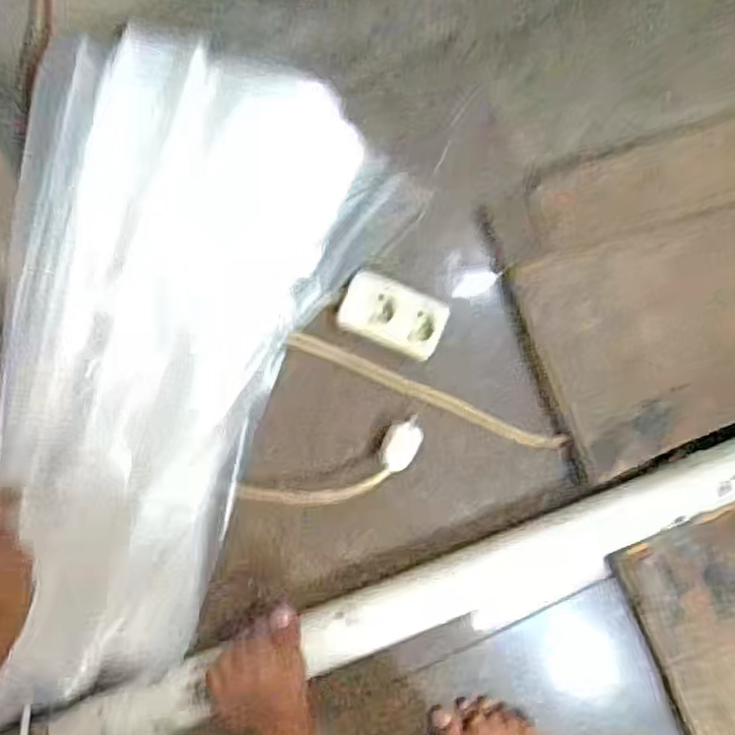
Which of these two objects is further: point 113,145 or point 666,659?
point 666,659

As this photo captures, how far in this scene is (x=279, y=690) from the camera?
25.69 inches

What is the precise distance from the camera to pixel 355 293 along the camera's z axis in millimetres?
700

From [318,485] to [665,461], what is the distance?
1.255 ft

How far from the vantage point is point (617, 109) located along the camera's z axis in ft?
2.367

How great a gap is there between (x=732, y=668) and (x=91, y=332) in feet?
2.472

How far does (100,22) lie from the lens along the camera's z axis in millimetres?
620

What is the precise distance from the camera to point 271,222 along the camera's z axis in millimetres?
697

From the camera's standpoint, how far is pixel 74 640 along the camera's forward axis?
674 millimetres

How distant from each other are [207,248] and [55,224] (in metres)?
0.138

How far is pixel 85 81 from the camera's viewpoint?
62.5 centimetres

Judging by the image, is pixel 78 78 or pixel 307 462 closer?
pixel 78 78

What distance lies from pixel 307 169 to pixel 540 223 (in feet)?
0.807

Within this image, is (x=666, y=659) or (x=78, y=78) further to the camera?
(x=666, y=659)

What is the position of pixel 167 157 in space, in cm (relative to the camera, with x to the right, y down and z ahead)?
(-19.5, -20.5, 67.3)

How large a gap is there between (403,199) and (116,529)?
444mm

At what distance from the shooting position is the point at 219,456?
69.9cm

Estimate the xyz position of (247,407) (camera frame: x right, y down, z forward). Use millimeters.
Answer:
(-121, 40, 701)

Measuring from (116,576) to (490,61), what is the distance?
66.3cm

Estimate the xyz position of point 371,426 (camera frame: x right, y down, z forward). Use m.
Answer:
(0.005, 0.062, 0.730)

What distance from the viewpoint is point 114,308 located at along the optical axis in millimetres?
658
